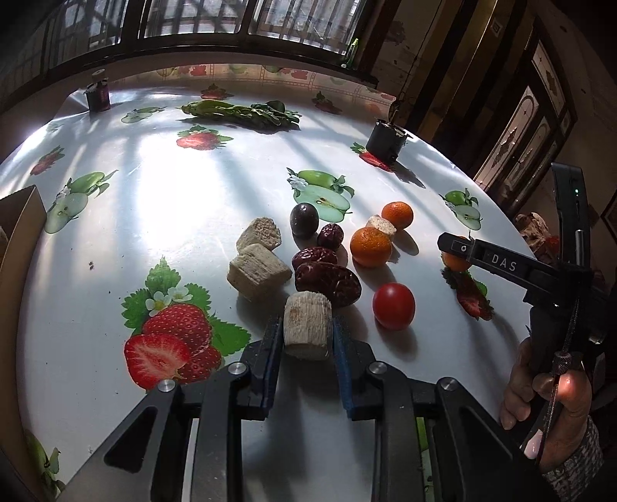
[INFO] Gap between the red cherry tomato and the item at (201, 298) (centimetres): 10.2 cm
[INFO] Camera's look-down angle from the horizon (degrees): 46 deg
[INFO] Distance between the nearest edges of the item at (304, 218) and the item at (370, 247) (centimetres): 2.7 cm
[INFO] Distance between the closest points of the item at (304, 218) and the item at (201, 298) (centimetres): 7.8 cm
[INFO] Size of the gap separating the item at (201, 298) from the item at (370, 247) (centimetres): 10.6 cm
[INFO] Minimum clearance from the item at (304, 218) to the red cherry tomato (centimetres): 6.6 cm
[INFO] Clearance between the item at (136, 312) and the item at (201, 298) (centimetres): 2.4 cm
